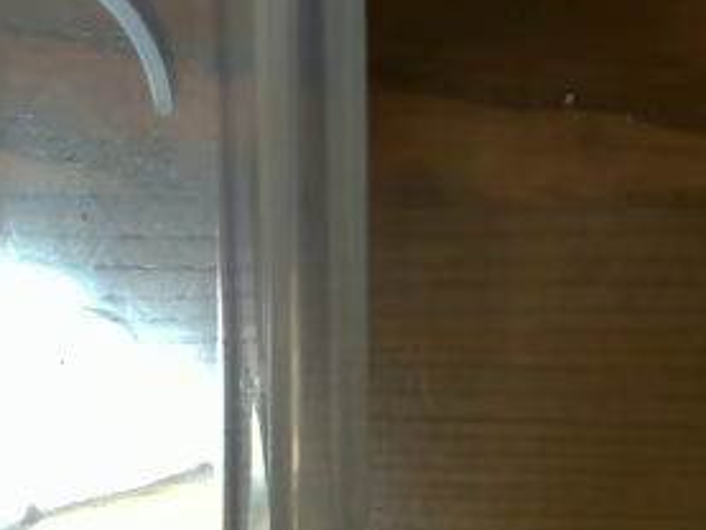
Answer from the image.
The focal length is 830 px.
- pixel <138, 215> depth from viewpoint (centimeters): 14.9
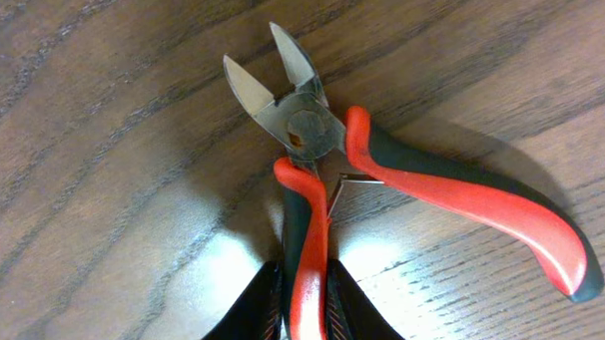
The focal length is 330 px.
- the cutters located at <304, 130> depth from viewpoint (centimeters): 7.4
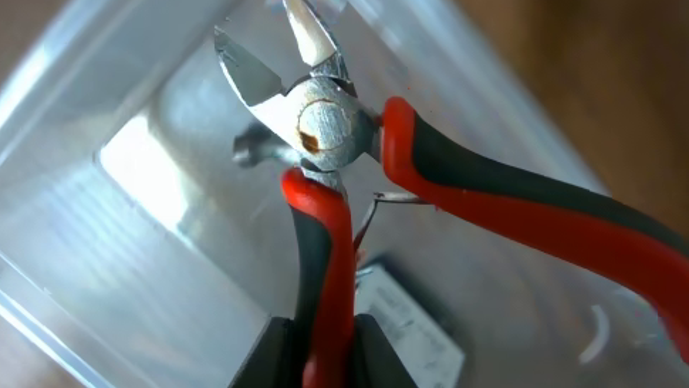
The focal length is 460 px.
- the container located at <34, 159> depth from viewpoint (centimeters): 24.5
